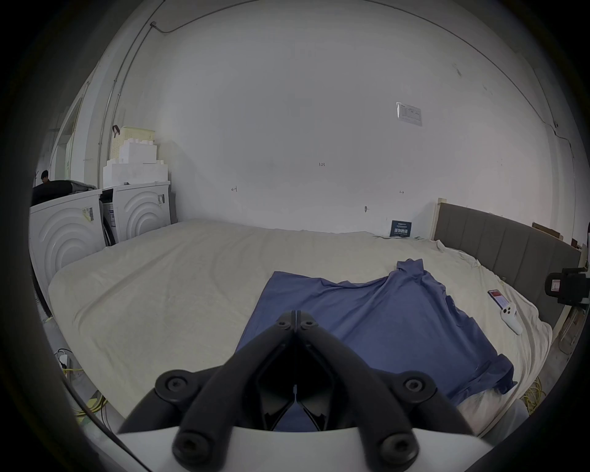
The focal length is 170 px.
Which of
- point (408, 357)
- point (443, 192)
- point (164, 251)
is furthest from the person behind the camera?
point (443, 192)

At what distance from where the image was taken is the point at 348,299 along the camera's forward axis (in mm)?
447

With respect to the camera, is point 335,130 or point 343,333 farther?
point 335,130

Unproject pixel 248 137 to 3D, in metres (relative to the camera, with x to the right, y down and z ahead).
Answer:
(-0.349, -0.735, 1.124)

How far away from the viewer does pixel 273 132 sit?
109.7 centimetres

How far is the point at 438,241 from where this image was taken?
0.886m

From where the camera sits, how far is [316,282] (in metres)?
0.513

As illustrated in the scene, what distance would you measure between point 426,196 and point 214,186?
1.664m

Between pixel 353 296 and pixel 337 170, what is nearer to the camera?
pixel 353 296

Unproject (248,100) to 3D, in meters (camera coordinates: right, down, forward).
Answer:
(-0.363, -1.038, 1.037)

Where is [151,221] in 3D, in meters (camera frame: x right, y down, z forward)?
(-1.090, -0.113, 1.023)

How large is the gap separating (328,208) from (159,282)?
1.072m

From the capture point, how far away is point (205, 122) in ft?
3.649

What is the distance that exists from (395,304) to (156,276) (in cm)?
75.1

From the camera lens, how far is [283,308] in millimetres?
399

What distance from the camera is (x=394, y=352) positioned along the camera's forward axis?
0.883 feet

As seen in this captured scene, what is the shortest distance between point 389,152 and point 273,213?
95.9 cm

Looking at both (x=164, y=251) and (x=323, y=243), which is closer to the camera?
(x=164, y=251)

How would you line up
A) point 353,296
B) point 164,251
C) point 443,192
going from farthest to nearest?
point 443,192 → point 164,251 → point 353,296

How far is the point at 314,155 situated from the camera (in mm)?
1112

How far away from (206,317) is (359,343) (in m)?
0.346

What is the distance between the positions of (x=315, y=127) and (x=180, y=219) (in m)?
1.380

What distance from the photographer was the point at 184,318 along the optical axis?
32.5cm
